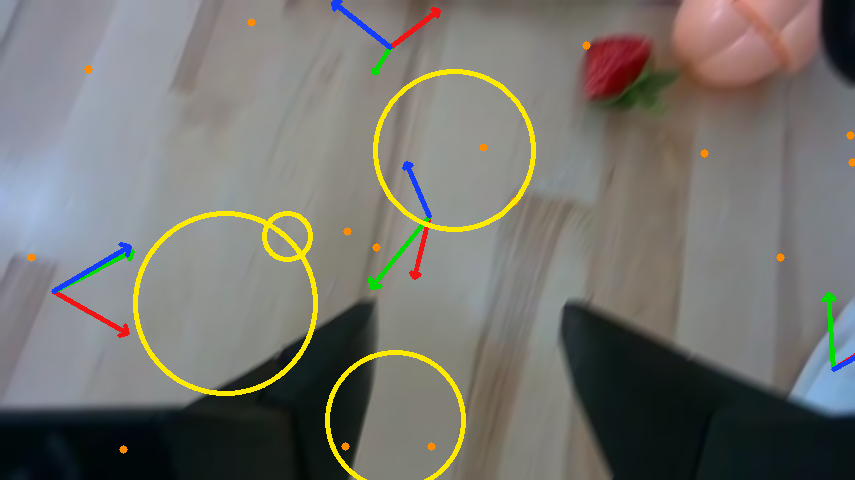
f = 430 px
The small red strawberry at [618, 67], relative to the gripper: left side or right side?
Right, I think.
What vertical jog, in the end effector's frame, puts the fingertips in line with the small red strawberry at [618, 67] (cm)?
It's 6.4 cm up.
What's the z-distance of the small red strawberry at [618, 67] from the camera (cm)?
Its depth is about 19.4 cm.
